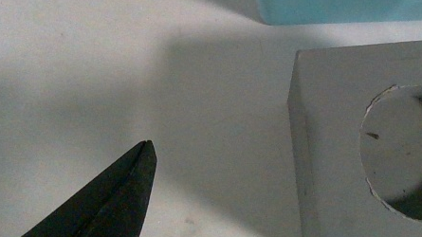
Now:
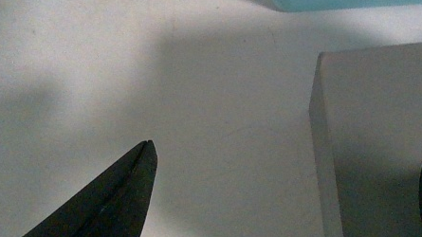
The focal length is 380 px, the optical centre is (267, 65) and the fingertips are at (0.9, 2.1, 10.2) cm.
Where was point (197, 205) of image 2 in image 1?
[197, 174]
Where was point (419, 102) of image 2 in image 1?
[361, 84]
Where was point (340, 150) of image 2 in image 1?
[308, 115]
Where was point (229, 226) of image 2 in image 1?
[222, 190]
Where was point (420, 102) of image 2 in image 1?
[361, 84]
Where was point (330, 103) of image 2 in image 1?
[302, 84]
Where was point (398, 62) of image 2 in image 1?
[350, 57]
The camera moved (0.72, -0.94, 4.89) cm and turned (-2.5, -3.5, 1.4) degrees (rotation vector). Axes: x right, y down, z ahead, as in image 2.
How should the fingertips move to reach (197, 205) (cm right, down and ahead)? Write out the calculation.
Same point in image 1: (197, 174)
Lens distortion: small
Corrected for the turn = (197, 174) rotated by (2.5, 3.5, -1.4) degrees = (224, 157)
Disparity in y = 157 - 205 = -48 px
Pixels from centre = 157 - 65 = 92 px
Depth = (focal length * move down - pixels from centre * move ahead) / disparity = (380 * (-0.94) - 92 * 4.89) / (-48) = (-357.2 - 449.88) / (-48) = -807.08 / (-48) = 16.8 cm
Right of the camera = (x - centre x) * depth / focal length = (197 - 267) * 16.8 / 380 = -3.1 cm
Down from the camera = (y - centre y) * depth / focal length = (205 - 65) * 16.8 / 380 = 6.2 cm
From the fingertips = (right, down, depth) - fingertips = (-3.1, 6.2, 16.8) - (0.9, 2.1, 10.2) = (-4.0, 4.1, 6.6) cm
Between the fingers? no
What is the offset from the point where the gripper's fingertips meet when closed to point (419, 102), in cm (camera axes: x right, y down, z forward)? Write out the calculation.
Same point in image 1: (361, 84)
Lens distortion: small
Corrected for the turn = (361, 84) rotated by (2.5, 3.5, -1.4) degrees = (386, 65)
Disparity in y = 65 - 102 = -37 px
Pixels from centre = 65 - 65 = 0 px
Depth = (focal length * move down - pixels from centre * move ahead) / disparity = (380 * (-0.94) - 0 * 4.89) / (-37) = (-357.2 - 0) / (-37) = -357.2 / (-37) = 9.7 cm
Right of the camera = (x - centre x) * depth / focal length = (419 - 267) * 9.7 / 380 = 3.9 cm
Down from the camera = (y - centre y) * depth / focal length = (102 - 65) * 9.7 / 380 = 0.9 cm
From the fingertips = (right, down, depth) - fingertips = (3.9, 0.9, 9.7) - (0.9, 2.1, 10.2) = (3.0, -1.2, -0.5) cm
Between the fingers? maybe
